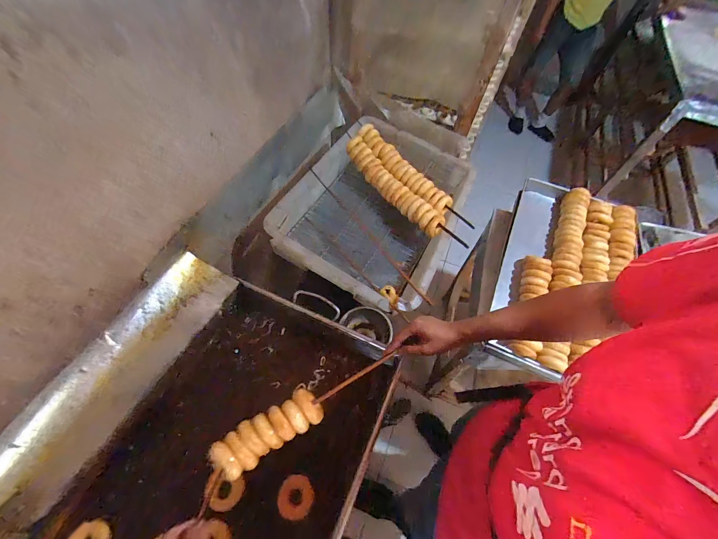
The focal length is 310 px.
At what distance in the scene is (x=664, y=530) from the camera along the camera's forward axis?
7.07 inches

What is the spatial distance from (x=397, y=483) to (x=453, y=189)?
119.8 centimetres

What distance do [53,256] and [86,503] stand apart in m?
0.468

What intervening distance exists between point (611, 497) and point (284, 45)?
126.3cm

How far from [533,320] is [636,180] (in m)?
1.887

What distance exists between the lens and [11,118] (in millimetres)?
377

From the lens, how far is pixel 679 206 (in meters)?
1.706

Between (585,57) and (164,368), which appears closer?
(164,368)

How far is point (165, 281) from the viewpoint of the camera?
2.344ft

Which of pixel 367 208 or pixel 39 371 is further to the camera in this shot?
pixel 367 208

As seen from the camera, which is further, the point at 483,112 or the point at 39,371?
the point at 483,112

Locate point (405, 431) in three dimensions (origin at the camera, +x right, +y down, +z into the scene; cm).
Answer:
(21.0, 72.6, 137.6)

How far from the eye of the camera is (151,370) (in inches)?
26.34

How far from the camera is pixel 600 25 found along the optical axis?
1737mm

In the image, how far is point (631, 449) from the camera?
228 mm

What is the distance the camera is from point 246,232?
3.005ft

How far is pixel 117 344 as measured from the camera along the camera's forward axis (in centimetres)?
63.6

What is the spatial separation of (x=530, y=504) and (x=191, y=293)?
29.04 inches

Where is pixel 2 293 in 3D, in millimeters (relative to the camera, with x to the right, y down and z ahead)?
(-509, 35, 438)

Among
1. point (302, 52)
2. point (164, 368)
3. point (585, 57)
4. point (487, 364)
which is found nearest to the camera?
point (164, 368)

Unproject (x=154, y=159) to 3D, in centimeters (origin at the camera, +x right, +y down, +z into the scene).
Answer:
(-39.0, -20.9, 58.5)

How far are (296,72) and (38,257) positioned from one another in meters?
0.984

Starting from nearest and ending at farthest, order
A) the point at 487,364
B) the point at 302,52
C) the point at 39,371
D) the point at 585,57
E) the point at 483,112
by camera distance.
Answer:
the point at 39,371, the point at 487,364, the point at 302,52, the point at 483,112, the point at 585,57
